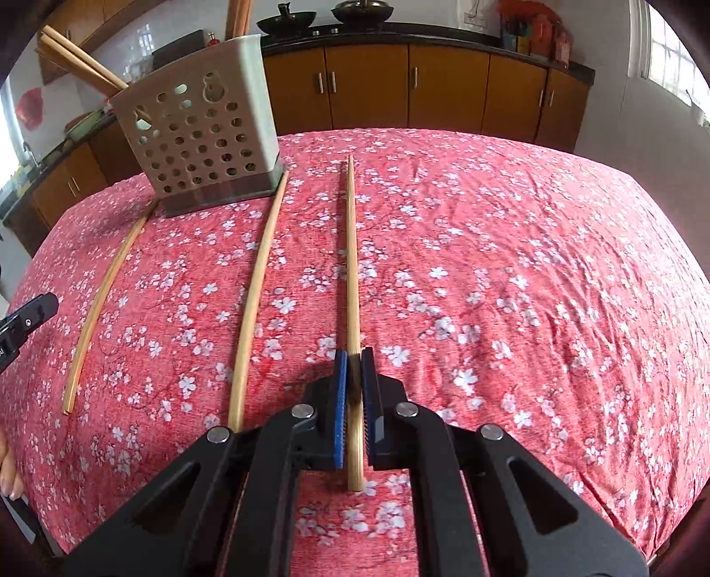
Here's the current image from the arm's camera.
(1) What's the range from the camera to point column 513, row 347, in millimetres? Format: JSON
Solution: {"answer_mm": 128}
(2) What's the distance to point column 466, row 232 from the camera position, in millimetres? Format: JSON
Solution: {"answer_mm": 185}
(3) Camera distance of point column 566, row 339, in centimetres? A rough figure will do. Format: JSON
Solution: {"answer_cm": 12}
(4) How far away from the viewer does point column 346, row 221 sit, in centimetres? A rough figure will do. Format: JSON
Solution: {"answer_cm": 19}
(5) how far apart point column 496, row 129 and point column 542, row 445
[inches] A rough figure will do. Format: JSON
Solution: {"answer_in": 63}
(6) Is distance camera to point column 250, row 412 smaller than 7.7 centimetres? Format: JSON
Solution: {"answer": false}
